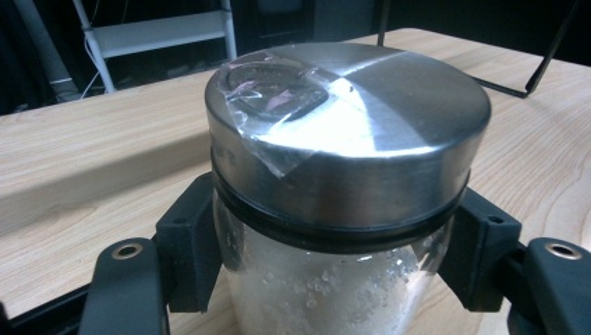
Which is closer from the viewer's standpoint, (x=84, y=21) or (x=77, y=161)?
(x=77, y=161)

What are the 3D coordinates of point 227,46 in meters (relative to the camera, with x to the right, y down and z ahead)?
(-0.434, -0.774, 1.932)

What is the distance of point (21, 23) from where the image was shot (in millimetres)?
1412

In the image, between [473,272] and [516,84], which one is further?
[516,84]

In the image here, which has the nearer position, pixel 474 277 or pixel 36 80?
pixel 474 277

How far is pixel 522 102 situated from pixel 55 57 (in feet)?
6.57

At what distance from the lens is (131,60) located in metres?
1.75

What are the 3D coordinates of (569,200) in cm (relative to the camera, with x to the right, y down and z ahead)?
(15.4, 1.8, 16.9)

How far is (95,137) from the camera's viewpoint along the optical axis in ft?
0.76

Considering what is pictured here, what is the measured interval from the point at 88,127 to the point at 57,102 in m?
1.79

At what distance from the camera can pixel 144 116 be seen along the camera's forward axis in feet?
0.85

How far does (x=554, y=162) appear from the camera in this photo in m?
0.20

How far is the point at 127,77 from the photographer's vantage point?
1.79 meters

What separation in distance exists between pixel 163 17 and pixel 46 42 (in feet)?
1.90

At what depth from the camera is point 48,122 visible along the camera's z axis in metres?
0.25

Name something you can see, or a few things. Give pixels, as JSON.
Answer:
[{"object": "glass jar", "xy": [328, 293]}]

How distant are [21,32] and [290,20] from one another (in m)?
1.47

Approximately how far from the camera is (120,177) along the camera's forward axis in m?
0.20
